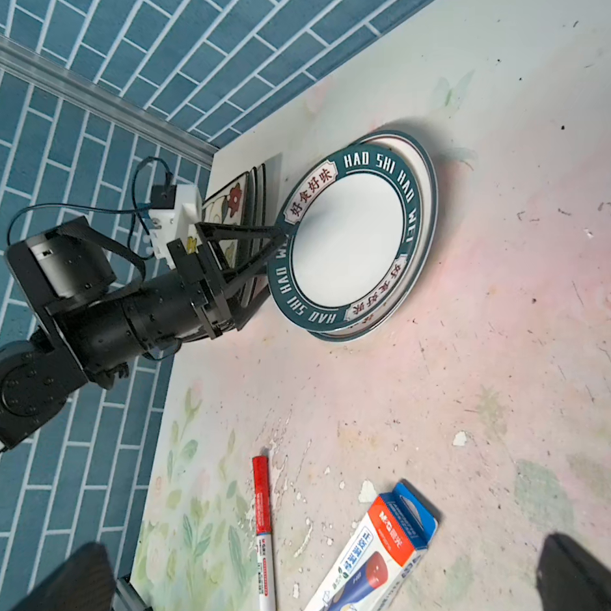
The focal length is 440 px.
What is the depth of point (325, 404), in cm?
44.4
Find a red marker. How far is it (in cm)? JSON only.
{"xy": [257, 461], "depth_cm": 49.1}
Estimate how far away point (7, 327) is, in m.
0.659
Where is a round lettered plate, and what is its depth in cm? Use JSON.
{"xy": [357, 217], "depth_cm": 45.6}
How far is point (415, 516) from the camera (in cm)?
33.5
